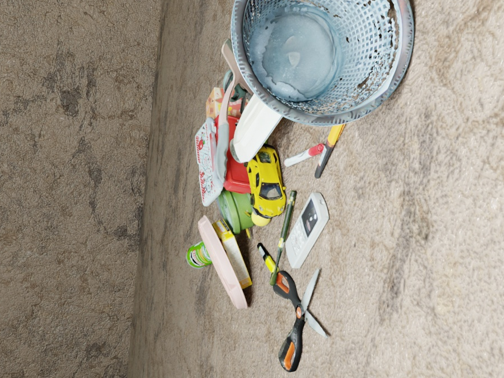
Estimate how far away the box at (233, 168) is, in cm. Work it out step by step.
Edges: (208, 117), (221, 192)
Physical span ≈ 16.5 cm
Apparent span = sqrt((221 - 208)^2 + (192 - 117)^2) = 76 px
Focal length ≈ 510 px
Distance from the camera = focal length * physical span / apparent span = 510 * 16.5 / 76 = 110.7 cm
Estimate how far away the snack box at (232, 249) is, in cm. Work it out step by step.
Edges: (219, 220), (249, 286)
Physical span ≈ 16.3 cm
Apparent span = sqrt((249 - 219)^2 + (286 - 220)^2) = 72 px
Distance from the camera = focal length * physical span / apparent span = 510 * 16.3 / 72 = 115.5 cm
